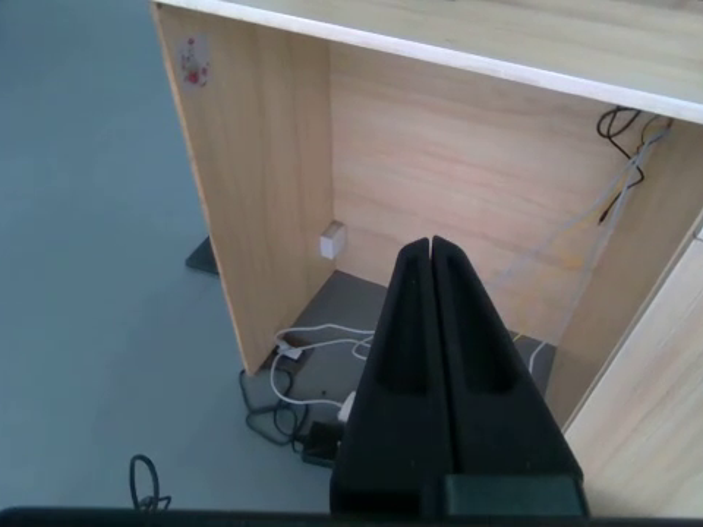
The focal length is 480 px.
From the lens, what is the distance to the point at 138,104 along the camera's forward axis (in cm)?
233.1

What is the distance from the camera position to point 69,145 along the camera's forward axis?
214.9 centimetres

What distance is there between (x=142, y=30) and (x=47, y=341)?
6.733 ft

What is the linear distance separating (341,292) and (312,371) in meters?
0.285

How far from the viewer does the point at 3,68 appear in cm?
262.9

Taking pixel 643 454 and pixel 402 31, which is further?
pixel 643 454

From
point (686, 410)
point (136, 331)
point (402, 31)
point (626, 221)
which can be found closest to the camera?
point (402, 31)

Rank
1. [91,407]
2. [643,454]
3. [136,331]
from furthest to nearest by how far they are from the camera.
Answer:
1. [136,331]
2. [91,407]
3. [643,454]

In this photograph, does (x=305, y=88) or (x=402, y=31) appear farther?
(x=305, y=88)

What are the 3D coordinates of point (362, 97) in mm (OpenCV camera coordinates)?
(33, -391, 1177)

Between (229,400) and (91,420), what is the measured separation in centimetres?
33.4

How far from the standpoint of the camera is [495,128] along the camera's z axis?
1.066 metres

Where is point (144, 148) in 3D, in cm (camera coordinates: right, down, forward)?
(-82.4, -46.3, 210.4)

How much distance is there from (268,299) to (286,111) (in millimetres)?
477

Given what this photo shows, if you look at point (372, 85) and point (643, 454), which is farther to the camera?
point (372, 85)

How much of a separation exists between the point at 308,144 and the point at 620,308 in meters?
0.779

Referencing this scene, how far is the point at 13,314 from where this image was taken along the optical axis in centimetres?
155.2

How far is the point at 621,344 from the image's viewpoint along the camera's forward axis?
692 mm

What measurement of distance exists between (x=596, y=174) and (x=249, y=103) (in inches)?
28.85

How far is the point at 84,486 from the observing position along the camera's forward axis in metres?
1.189

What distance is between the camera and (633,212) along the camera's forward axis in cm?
90.4

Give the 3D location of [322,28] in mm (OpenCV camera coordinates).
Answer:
(-30, -278, 597)

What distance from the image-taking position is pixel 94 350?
1447 millimetres
